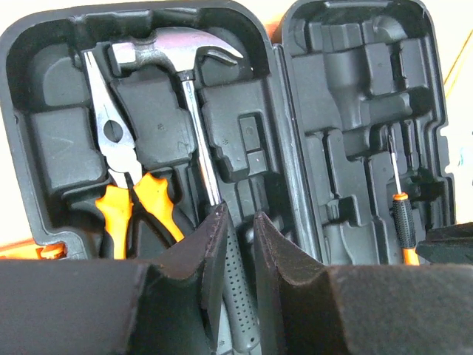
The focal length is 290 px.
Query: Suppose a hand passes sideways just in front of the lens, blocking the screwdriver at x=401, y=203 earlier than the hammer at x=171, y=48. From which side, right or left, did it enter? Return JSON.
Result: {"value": "right"}
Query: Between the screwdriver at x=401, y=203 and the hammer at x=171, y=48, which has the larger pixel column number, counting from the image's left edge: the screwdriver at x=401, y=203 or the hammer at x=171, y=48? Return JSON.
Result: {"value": "the screwdriver"}
